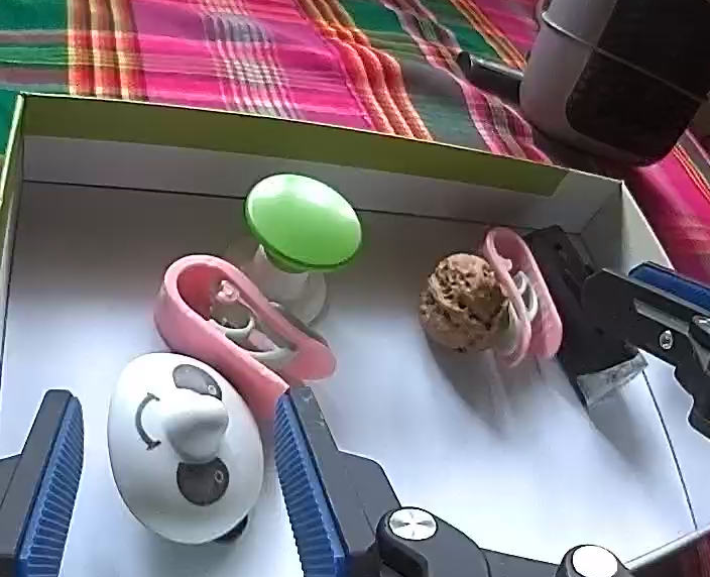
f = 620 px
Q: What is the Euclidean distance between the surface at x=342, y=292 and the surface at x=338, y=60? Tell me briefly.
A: Close to 5.5 in.
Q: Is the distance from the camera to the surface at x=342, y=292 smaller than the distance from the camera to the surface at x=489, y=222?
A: yep
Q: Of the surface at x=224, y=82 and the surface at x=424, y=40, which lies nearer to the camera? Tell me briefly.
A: The surface at x=224, y=82.
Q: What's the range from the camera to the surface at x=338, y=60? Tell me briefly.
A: Approximately 11.2 in.
